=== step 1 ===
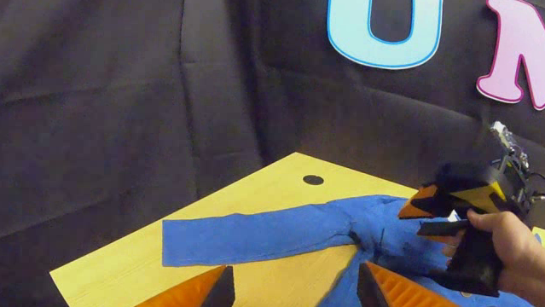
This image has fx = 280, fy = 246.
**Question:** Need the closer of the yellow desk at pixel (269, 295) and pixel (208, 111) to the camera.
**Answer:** The yellow desk at pixel (269, 295).

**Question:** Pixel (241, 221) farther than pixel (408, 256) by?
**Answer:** 0.150 metres.

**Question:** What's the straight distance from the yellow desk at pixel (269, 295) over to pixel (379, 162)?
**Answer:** 0.518 metres.

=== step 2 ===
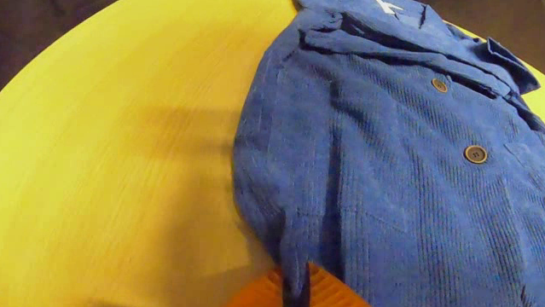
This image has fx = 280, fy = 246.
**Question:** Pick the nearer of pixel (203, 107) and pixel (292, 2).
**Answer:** Pixel (203, 107).

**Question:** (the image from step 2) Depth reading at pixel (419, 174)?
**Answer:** 0.181 metres.

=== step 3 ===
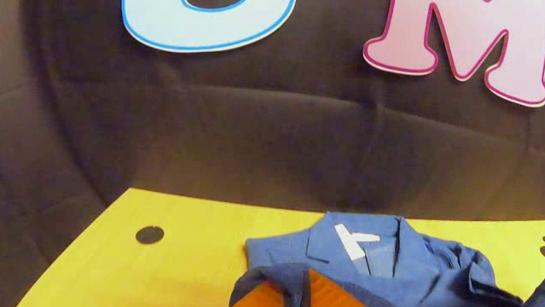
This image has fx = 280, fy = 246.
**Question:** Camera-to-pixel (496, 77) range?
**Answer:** 0.311 metres.

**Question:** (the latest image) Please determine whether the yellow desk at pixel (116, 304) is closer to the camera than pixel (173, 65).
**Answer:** Yes.

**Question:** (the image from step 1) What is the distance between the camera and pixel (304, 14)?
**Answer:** 0.651 metres.

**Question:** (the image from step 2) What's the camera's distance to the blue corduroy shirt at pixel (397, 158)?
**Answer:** 0.189 metres.

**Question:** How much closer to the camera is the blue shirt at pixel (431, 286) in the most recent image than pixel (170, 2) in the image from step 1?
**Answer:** 0.406 metres.

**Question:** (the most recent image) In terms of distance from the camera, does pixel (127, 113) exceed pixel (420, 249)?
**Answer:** Yes.

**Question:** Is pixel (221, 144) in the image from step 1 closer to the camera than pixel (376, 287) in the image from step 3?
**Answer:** No.

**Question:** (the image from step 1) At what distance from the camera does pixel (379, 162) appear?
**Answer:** 0.711 metres.

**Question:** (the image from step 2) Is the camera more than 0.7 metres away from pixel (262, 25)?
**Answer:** No.

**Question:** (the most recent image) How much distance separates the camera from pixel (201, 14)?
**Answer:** 0.362 metres.

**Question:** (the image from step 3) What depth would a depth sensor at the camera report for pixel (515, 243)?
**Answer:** 0.392 metres.

